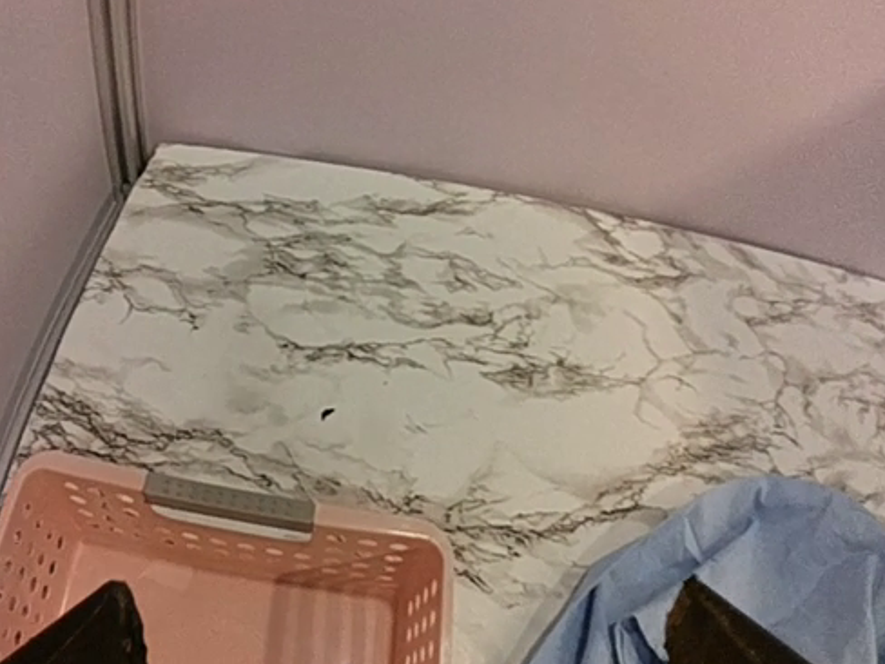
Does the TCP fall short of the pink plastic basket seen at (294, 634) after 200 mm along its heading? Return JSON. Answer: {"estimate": false}
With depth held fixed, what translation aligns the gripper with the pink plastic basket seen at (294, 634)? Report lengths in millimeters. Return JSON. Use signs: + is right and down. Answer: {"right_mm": -59, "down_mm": 199}
